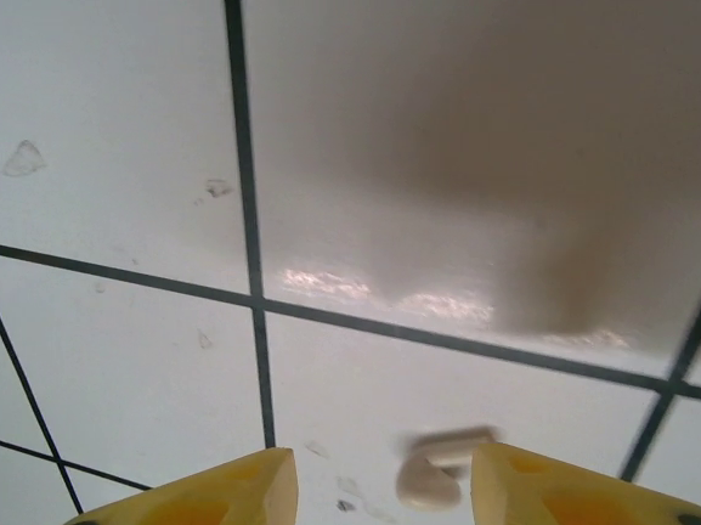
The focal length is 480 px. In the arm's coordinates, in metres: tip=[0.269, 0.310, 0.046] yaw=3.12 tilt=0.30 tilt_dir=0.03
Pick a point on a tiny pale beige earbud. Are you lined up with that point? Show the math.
Tiny pale beige earbud: pixel (427, 487)
Spot straight below the gripper: (419, 369)
Error right in the picture ~ 0.004 m
Error up in the picture ~ -0.039 m
Picture right, in the arm's axes = (cos(yaw), sin(yaw)) = (cos(3.12), sin(3.12)) = (-1.000, 0.022)
Picture up, in the arm's axes = (-sin(yaw), cos(yaw)) = (-0.022, -1.000)
Move = error right * picture right + error up * picture up = 0.004 * (-1.000, 0.022) + (-0.039) * (-0.022, -1.000) = (-0.003, 0.039) m
Goal = tip + move = (0.269, 0.310) + (-0.003, 0.039) = (0.266, 0.349) m
Distance to move = sqrt((-0.003)**2 + 0.039**2) = 0.039 m
Lined up (within 0.02 m)? 0.039 >= 0.02, so no
